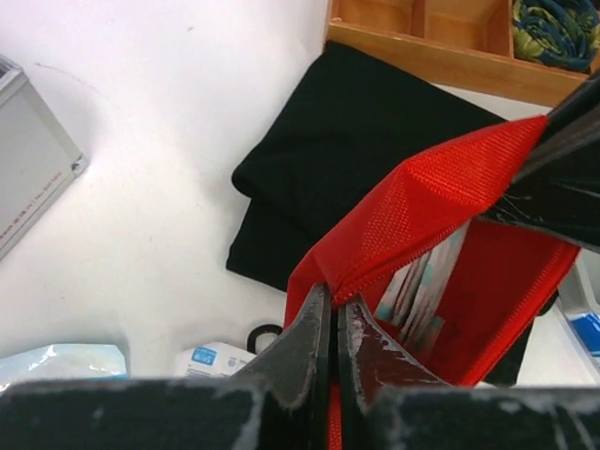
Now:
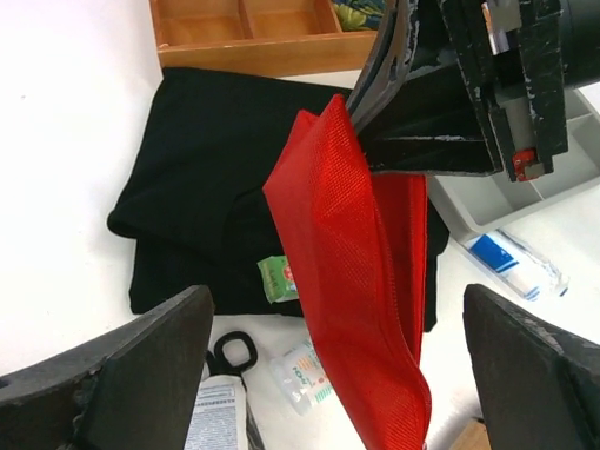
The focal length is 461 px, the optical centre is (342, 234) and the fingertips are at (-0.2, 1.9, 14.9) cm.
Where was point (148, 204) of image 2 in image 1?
[275, 169]
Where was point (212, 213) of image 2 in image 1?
[331, 199]
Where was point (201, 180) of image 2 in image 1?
[331, 163]
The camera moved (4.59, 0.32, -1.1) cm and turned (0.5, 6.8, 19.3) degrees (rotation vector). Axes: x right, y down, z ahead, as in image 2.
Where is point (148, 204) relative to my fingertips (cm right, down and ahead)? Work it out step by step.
Same point in image 1: (275, 169)
Lens distortion: small
Corrected for the turn = (275, 169) rotated by (-0.5, -6.8, -19.3) degrees = (201, 207)
Parallax in x = 201 - 148 = 53 px
Pixels from centre = 201 - 342 = -141 px
Depth = (focal length × move right - pixels from centre × move ahead) / parallax = (461 × 4.59 - (-141) × (-1.1)) / 53 = (2115.99 - 155.1) / 53 = 1960.89 / 53 = 37.0 cm
Right of the camera ≈ -15.7 cm
Down from the camera ≈ -2.5 cm
From the fingertips = (right, down, depth) - fingertips = (-15.7, -2.5, 37.0) - (-0.2, 1.9, 14.9) = (-15.5, -4.4, 22.1) cm
Between the fingers? no
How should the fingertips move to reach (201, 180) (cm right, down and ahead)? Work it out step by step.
Same point in image 1: (331, 163)
Lens distortion: small
Corrected for the turn = (331, 163) rotated by (-0.5, -6.8, -19.3) degrees = (254, 183)
Parallax in x = 254 - 201 = 53 px
Pixels from centre = 254 - 342 = -88 px
Depth = (focal length × move right - pixels from centre × move ahead) / parallax = (461 × 4.59 - (-88) × (-1.1)) / 53 = (2115.99 - 96.8) / 53 = 2019.19 / 53 = 38.1 cm
Right of the camera = (x - centre x) × depth / focal length = (201 - 342) × 38.1 / 461 = -11.7 cm
Down from the camera = (y - centre y) × depth / focal length = (180 - 234) × 38.1 / 461 = -4.5 cm
From the fingertips = (right, down, depth) - fingertips = (-11.7, -4.5, 38.1) - (-0.2, 1.9, 14.9) = (-11.5, -6.4, 23.2) cm
Between the fingers? no
